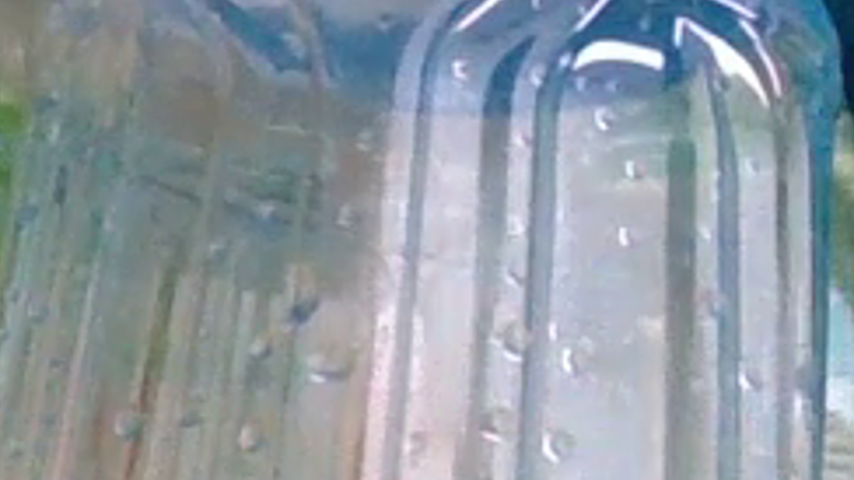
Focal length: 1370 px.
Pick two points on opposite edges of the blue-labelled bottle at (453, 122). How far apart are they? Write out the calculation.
Real size ≈ 5.2 cm
Edge pixels: (36, 108), (830, 135)
Size in pixels = √((830 − 36)² + (135 − 108)²) = 794 px
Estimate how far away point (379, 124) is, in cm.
7.8
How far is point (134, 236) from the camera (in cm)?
8.1
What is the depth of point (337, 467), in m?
0.073
